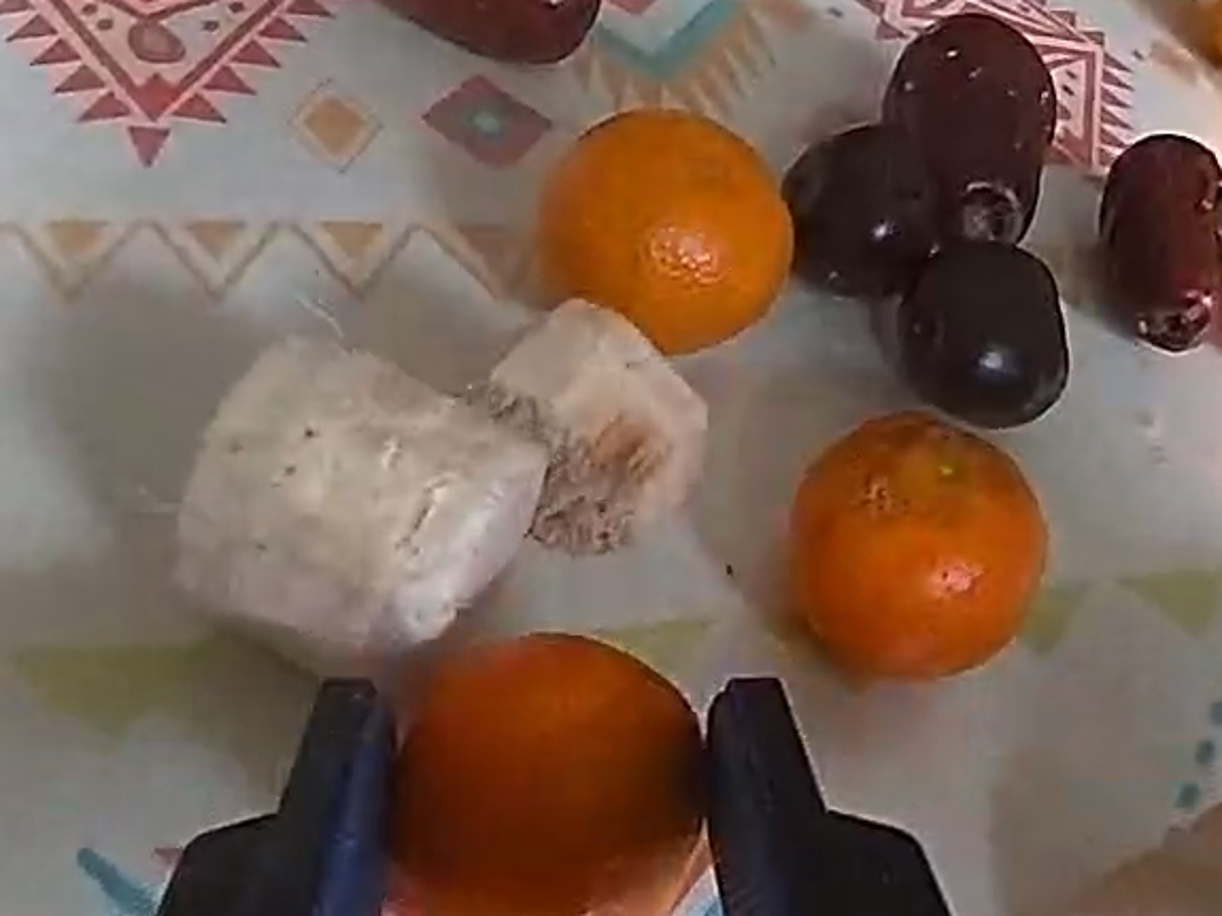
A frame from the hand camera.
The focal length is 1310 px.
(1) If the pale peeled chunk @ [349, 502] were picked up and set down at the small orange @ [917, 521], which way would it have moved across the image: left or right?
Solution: right
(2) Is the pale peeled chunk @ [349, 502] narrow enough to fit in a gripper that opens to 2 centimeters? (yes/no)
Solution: no
